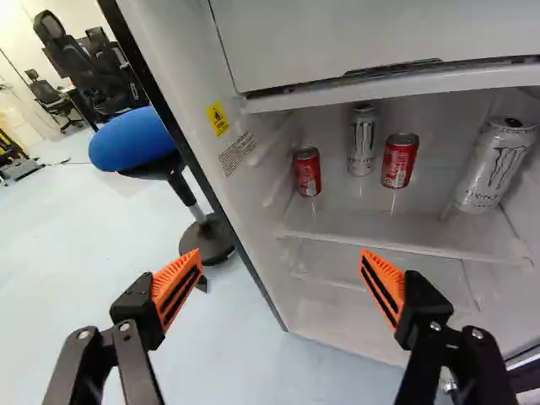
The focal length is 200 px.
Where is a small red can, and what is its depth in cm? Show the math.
Pixel: (308, 173)
Endpoints: (305, 149), (309, 197)
Apparent size = √((309 - 305)² + (197 - 149)²) = 48 px
True size ≈ 10.8 cm
Distance from the camera = focal length × true size / apparent size = 200 × 10.8 / 48 = 45.0 cm
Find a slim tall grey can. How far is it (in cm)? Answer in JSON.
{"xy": [362, 139], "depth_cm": 42.9}
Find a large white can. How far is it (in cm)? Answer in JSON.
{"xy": [497, 164], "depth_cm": 28.4}
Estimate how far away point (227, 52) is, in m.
0.215
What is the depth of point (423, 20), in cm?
15.6
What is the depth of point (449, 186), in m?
0.492
